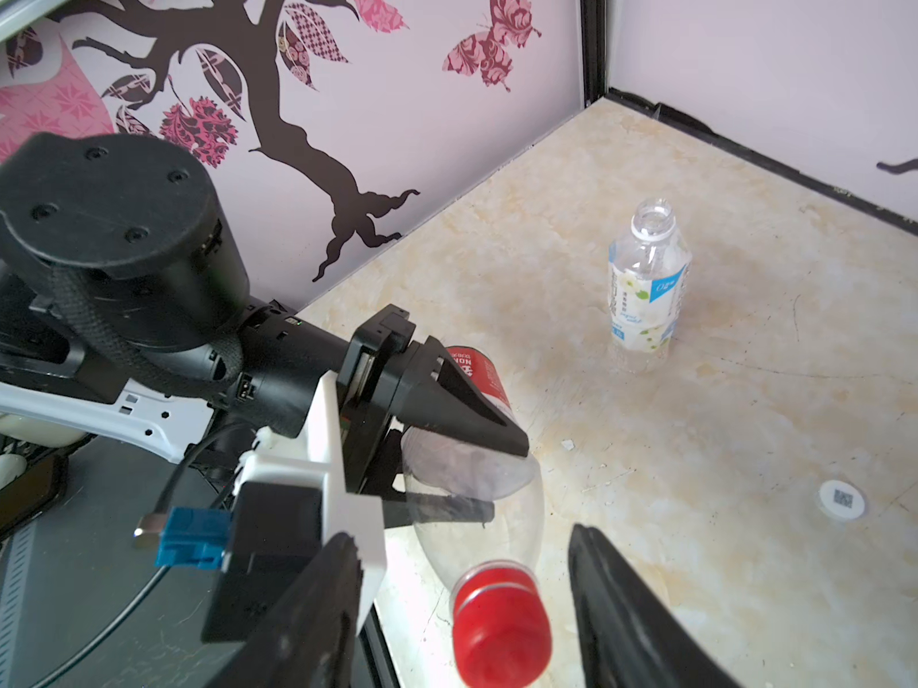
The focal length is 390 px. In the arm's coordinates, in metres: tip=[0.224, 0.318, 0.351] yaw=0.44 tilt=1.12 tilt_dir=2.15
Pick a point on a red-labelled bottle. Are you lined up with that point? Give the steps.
Red-labelled bottle: at (487, 583)
Where the gripper would land if lowered straight down: (502, 573)
Gap right in the picture ≈ -0.006 m
Gap up in the picture ≈ -0.003 m
Picture right, in the arm's axes = (cos(yaw), sin(yaw)) = (cos(0.44), sin(0.44)) = (0.905, 0.426)
Picture up, in the arm's axes = (-sin(yaw), cos(yaw)) = (-0.426, 0.905)
Move = gap right × picture right + gap up × picture up = -0.006 × (0.905, 0.426) + (-0.003) × (-0.426, 0.905) = (-0.004, -0.005) m
Target = tip + move = (0.224, 0.318) + (-0.004, -0.005) = (0.220, 0.313) m
Length of the move = √((-0.004)² + (-0.005)²) = 0.006 m
Lined up (within 0.02 m)? 0.006 < 0.02, so yes
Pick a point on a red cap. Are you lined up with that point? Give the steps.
Red cap: at (502, 626)
Where the gripper would land if lowered straight down: (502, 573)
Gap right in the picture ≈ 0.000 m
Gap up in the picture ≈ -0.013 m
Picture right, in the arm's axes = (cos(yaw), sin(yaw)) = (cos(0.44), sin(0.44)) = (0.905, 0.426)
Picture up, in the arm's axes = (-sin(yaw), cos(yaw)) = (-0.426, 0.905)
Move = gap right × picture right + gap up × picture up = 0.000 × (0.905, 0.426) + (-0.013) × (-0.426, 0.905) = (0.006, -0.012) m
Target = tip + move = (0.224, 0.318) + (0.006, -0.012) = (0.230, 0.306) m
Length of the move = √(0.006² + (-0.012)²) = 0.013 m
Lined up (within 0.02 m)? 0.013 < 0.02, so yes
